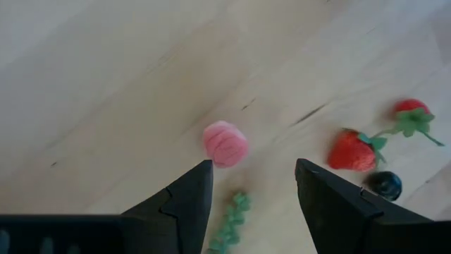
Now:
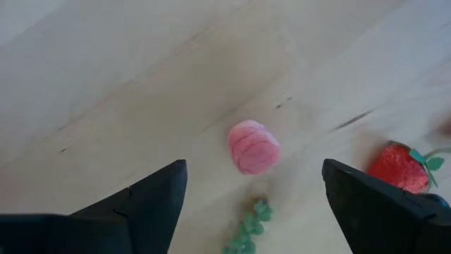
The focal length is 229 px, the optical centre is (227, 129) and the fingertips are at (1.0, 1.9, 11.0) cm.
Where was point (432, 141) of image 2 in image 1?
[378, 125]
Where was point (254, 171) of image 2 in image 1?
[227, 164]
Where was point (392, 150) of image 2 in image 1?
[345, 136]
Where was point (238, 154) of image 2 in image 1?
[212, 150]
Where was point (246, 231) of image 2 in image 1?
[228, 222]
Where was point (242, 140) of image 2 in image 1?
[214, 138]
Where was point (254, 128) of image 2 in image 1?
[224, 127]
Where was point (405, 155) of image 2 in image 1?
[355, 139]
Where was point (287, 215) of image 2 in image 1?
[263, 205]
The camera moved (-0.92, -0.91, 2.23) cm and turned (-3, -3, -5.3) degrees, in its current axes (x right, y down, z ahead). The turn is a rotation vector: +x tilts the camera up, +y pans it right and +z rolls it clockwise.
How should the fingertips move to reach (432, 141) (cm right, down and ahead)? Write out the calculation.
Same point in image 1: (378, 125)
Lens distortion: small
Corrected for the turn = (378, 125) rotated by (3, 3, 5.3) degrees = (396, 128)
Parallax in x = 396 - 432 = -36 px
Pixels from centre = 396 - 227 = 169 px
Depth = (focal length * move right - pixels from centre * move ahead) / parallax = (229 * (-0.92) - 169 * 2.23) / (-36) = (-210.68 - 376.87) / (-36) = -587.55 / (-36) = 16.3 cm
Right of the camera ~ 14.8 cm
Down from the camera ~ 0.9 cm
From the fingertips = (right, down, depth) - fingertips = (14.8, 0.9, 16.3) - (1.0, 1.9, 11.0) = (13.8, -1.0, 5.3) cm
Between the fingers? no
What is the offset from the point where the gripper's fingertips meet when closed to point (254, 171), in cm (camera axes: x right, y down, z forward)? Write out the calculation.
Same point in image 1: (227, 164)
Lens distortion: small
Corrected for the turn = (227, 164) rotated by (3, 3, 5.3) degrees = (236, 152)
Parallax in y = 152 - 171 = -19 px
Pixels from centre = 152 - 129 = 23 px
Depth = (focal length * move down - pixels from centre * move ahead) / parallax = (229 * (-0.91) - 23 * 2.23) / (-19) = (-208.39 - 51.29) / (-19) = -259.68 / (-19) = 13.7 cm
Right of the camera = (x - centre x) * depth / focal length = (254 - 227) * 13.7 / 229 = 1.6 cm
Down from the camera = (y - centre y) * depth / focal length = (171 - 129) * 13.7 / 229 = 2.5 cm
From the fingertips = (right, down, depth) - fingertips = (1.6, 2.5, 13.7) - (1.0, 1.9, 11.0) = (0.6, 0.6, 2.7) cm
Between the fingers? no
